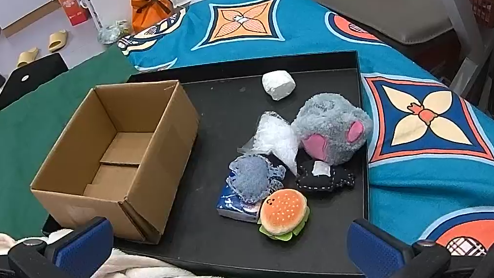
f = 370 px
**Question:** If a sideways scanning beam hits the grey-pink plush seen at <331, 127> after the grey-blue pouch, is it travelling toward the right or left?
**Answer:** right

**Question:** Were the grey-pink plush seen at <331, 127> and the grey-blue pouch swapped, would the camera then see the grey-blue pouch to the left or right of the grey-pink plush seen at <331, 127>?
**Answer:** right

